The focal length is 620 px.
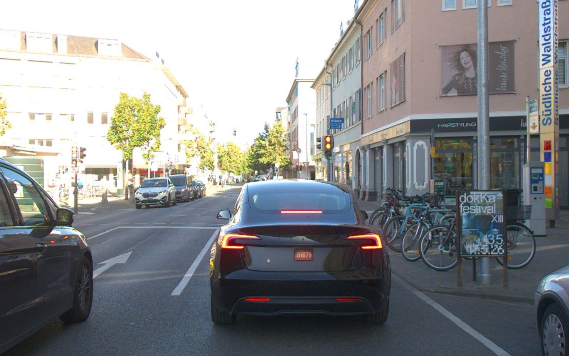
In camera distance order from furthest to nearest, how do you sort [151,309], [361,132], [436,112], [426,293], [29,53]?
[29,53]
[361,132]
[436,112]
[426,293]
[151,309]

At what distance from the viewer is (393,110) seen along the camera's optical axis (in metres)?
31.0

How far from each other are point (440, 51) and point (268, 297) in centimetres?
2335

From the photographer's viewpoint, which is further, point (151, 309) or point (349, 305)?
point (151, 309)

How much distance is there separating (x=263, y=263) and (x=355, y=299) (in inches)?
35.5

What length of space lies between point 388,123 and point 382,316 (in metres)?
26.8

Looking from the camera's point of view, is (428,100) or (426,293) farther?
(428,100)

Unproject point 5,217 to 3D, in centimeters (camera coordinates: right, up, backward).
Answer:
(-211, -29, -469)

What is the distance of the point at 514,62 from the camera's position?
85.8ft

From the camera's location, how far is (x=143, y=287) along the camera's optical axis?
343 inches

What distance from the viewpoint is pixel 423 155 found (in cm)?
2723

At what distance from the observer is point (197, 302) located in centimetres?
763

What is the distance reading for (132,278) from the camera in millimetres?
9319

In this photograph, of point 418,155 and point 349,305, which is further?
point 418,155

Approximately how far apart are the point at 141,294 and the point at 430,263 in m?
4.67

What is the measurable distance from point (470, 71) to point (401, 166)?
5.72 meters

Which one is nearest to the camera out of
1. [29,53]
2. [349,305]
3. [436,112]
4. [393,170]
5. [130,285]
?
[349,305]

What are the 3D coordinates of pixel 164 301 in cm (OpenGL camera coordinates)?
(-147, -144, -764)

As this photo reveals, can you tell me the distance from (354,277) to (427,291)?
290 cm

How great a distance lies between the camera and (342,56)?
48.7 meters

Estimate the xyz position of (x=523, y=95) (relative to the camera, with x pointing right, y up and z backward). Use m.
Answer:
(9.98, 3.28, -26.06)

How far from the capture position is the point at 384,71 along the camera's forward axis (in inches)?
1306

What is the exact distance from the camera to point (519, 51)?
2611cm
